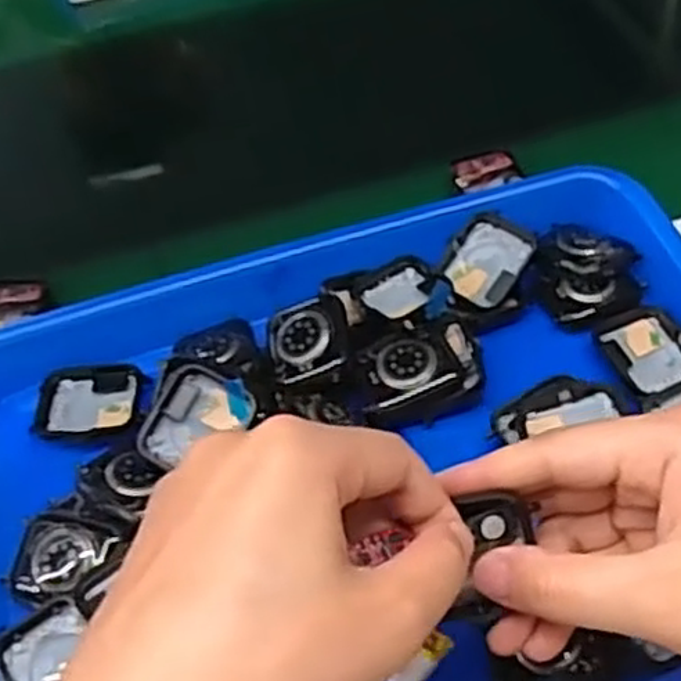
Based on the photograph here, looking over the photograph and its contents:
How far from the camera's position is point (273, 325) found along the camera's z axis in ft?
1.33

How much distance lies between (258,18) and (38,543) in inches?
63.39

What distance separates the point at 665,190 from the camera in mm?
2075

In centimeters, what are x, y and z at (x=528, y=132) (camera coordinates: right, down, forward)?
(44.6, -49.4, 220.4)

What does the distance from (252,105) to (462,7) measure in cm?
55.9

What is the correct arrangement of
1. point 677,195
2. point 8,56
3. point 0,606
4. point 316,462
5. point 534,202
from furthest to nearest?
point 677,195 > point 8,56 > point 534,202 > point 0,606 > point 316,462

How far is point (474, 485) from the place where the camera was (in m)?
0.28

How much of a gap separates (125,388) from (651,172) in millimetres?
1886

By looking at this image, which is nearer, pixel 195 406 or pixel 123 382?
pixel 195 406

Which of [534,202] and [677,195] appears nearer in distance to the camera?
[534,202]

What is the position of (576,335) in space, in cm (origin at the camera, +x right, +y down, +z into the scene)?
(10.3, -0.2, 39.9)

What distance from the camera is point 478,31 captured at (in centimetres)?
209.0

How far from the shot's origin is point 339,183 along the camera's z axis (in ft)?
6.77

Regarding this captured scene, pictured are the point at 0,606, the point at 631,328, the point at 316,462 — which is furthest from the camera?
the point at 631,328

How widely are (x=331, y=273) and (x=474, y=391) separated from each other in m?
0.09

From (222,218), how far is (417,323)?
62.11 inches

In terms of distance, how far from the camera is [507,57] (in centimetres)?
212.7

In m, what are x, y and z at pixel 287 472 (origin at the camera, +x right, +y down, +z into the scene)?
(-0.012, 0.031, 0.219)

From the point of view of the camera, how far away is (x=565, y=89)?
7.052 ft

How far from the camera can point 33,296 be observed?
0.48 metres

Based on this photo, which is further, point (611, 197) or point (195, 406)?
point (611, 197)

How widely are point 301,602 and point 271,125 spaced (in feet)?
5.84

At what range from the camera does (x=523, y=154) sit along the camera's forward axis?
2212 mm
